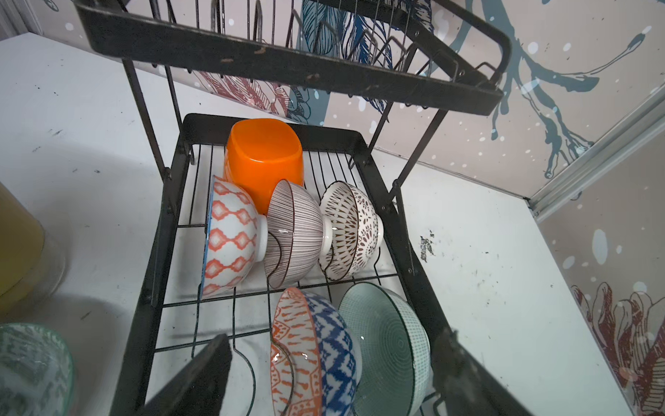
Operator: Is the teal bowl at pixel 387,349 out past 55 cm from the camera? Return a boolean.
Robot: False
Operator: For the log: distance between the surface at 444,91 and the orange bowl at pixel 264,161?
Robot: Approx. 19.9 cm.
Operator: The striped bowl at pixel 296,233 is how far from the camera?
Robot: Approx. 22.9 cm.
Operator: Measure the straight-line distance from the red-lattice bowl at pixel 232,240 to the teal bowl at pixel 387,349.
Robot: Approx. 16.7 cm.
Operator: Range to the orange bowl at pixel 264,161?
Robot: Approx. 28.9 cm.
